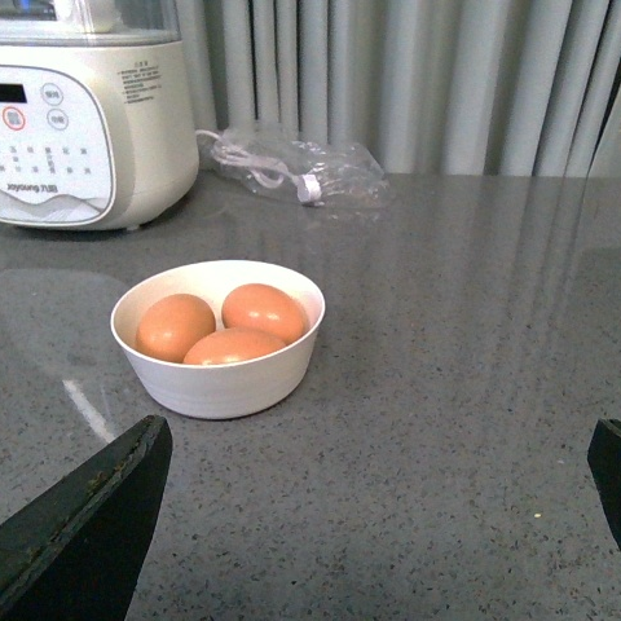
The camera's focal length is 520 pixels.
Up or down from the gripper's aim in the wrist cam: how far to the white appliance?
Up 0.7 inches
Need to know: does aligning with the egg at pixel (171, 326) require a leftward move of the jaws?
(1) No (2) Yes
(2) Yes
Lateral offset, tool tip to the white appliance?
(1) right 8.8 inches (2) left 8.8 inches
(2) left 8.8 inches
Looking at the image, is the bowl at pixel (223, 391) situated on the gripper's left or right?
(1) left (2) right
(1) left
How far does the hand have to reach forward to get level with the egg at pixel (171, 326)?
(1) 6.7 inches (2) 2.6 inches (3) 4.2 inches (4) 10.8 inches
(1) 6.7 inches
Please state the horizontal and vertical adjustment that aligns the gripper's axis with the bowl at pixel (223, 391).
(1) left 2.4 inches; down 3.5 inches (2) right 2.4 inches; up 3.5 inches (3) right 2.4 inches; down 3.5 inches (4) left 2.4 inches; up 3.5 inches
(1) left 2.4 inches; down 3.5 inches
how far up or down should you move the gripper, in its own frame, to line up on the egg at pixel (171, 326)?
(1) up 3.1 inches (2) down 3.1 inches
(2) down 3.1 inches
